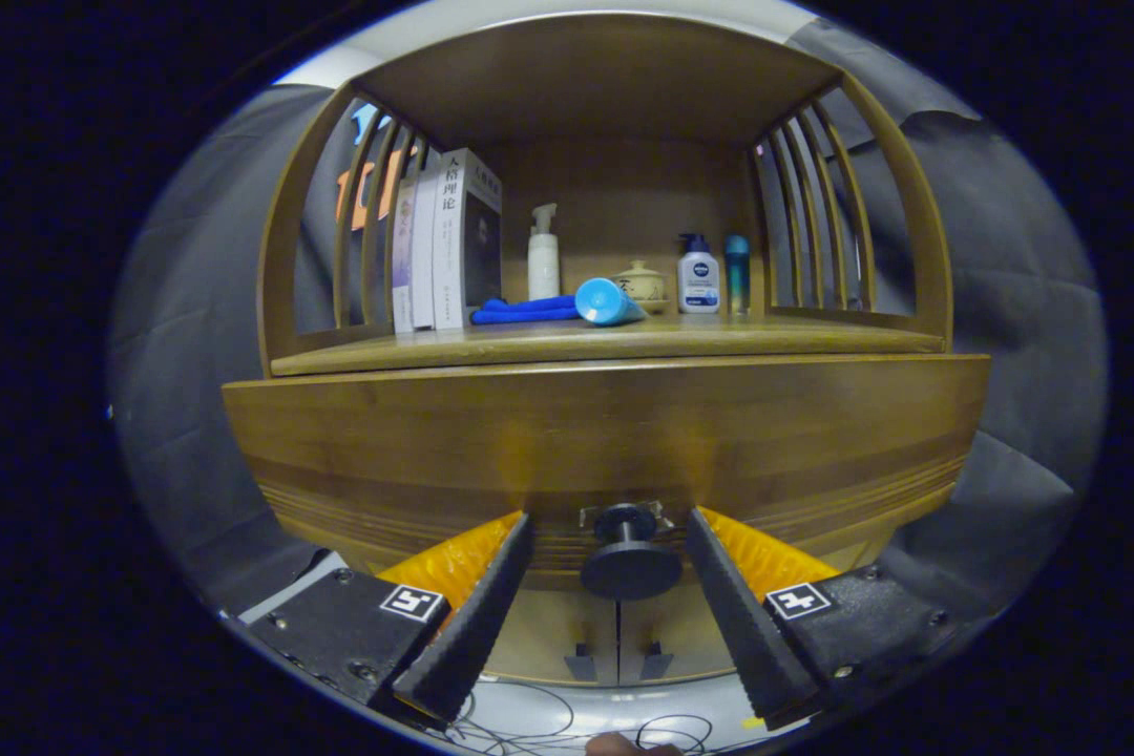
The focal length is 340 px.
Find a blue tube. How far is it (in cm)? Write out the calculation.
Pixel: (605, 306)
Opposite edges: (575, 301), (633, 301)
Size in the image = 633 - 575 = 58 px
Real size ≈ 3.5 cm
Distance from the camera = focal length * real size / size in the image = 340 * 3.5 / 58 = 20.5 cm
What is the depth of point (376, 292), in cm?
31.0
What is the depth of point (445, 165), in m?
0.287
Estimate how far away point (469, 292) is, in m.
0.367
